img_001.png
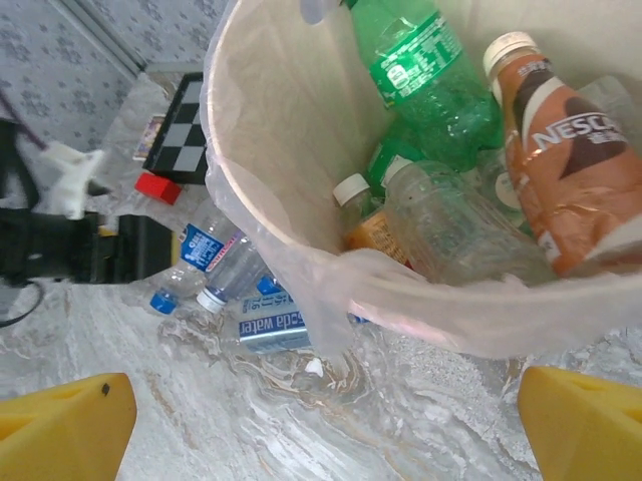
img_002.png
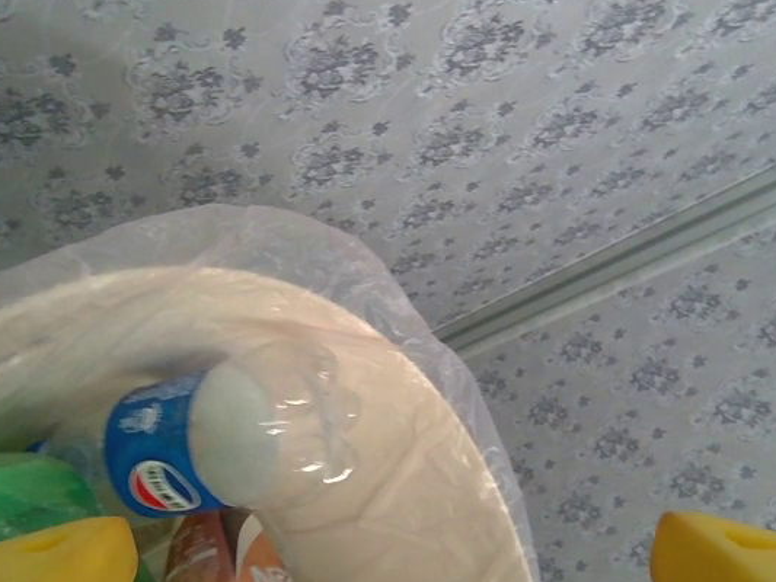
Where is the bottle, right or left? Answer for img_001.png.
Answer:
right
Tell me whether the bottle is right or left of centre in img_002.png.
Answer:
left
